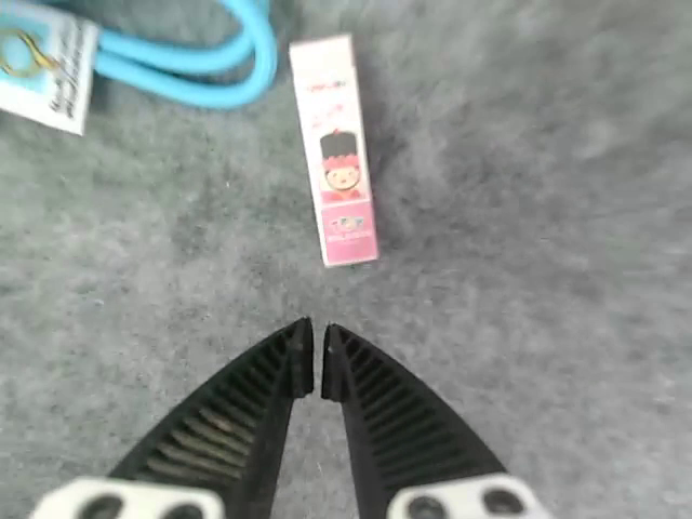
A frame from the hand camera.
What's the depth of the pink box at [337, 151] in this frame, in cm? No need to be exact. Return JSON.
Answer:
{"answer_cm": 13}
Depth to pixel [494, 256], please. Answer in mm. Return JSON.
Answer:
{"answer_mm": 157}
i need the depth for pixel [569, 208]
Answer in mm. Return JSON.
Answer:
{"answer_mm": 152}
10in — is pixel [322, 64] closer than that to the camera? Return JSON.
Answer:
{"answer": true}
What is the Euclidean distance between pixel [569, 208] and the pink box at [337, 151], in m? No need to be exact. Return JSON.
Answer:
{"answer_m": 0.08}
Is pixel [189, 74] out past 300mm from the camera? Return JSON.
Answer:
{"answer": false}
